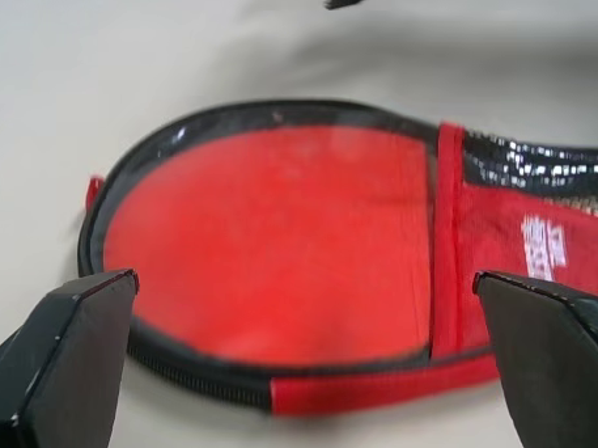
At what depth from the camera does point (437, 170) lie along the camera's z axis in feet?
0.823

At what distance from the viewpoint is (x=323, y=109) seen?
0.962 ft

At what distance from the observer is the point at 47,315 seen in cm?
7.0

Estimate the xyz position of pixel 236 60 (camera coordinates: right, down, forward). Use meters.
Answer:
(-0.046, -0.118, 0.373)

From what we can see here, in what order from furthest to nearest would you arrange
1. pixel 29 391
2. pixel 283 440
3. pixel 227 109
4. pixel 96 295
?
pixel 227 109, pixel 283 440, pixel 96 295, pixel 29 391

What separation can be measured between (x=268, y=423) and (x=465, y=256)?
106 mm

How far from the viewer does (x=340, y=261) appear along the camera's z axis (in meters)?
0.218

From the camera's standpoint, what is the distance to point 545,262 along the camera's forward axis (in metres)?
0.217

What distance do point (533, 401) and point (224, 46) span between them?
0.359 m

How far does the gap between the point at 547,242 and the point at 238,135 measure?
6.28 inches

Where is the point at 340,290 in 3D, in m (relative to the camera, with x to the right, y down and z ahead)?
(0.017, 0.027, 0.207)

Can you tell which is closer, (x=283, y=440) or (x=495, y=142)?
(x=283, y=440)

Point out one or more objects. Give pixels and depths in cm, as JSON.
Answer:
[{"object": "case", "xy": [279, 241], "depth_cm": 22.8}]

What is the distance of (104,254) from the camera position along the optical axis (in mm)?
216

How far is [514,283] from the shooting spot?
0.307ft

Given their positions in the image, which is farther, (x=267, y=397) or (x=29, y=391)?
(x=267, y=397)

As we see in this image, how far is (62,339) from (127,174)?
0.648 ft

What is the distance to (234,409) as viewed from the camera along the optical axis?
175mm
